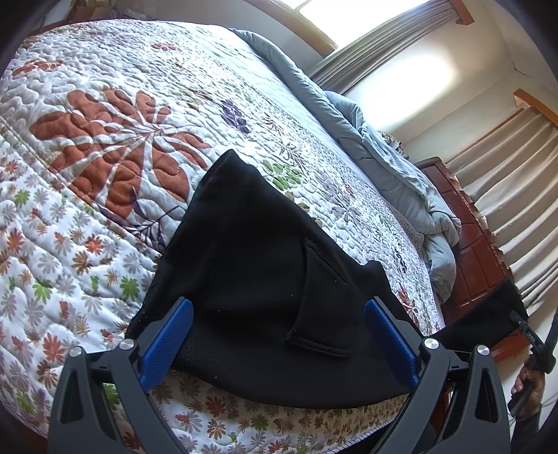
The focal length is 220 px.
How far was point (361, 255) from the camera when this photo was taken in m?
0.388

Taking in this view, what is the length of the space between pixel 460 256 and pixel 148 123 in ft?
5.908

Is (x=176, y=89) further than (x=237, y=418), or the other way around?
(x=176, y=89)

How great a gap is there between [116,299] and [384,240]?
2.092 ft

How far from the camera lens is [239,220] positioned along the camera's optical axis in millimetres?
149

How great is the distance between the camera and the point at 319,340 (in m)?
0.159

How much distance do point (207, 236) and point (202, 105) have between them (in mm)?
234

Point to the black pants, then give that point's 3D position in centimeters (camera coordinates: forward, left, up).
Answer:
(264,279), at (14.9, 1.0, -3.0)

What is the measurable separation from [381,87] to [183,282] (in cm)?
244.4

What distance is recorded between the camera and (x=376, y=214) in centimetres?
69.9

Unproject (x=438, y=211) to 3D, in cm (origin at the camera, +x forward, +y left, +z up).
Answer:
(110.6, -105.4, 17.2)

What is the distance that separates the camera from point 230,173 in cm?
15.2

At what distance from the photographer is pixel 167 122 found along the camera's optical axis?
0.182 m

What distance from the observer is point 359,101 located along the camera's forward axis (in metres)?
1.786

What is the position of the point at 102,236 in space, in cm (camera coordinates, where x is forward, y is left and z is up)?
(10.2, 11.2, 0.0)

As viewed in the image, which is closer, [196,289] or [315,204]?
[196,289]

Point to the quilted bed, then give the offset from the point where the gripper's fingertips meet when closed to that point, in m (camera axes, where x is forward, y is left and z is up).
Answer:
[104,174], offset (-0.016, 0.129, 0.081)

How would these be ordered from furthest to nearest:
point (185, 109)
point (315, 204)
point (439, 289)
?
point (439, 289) → point (315, 204) → point (185, 109)

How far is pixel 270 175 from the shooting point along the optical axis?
0.292 m
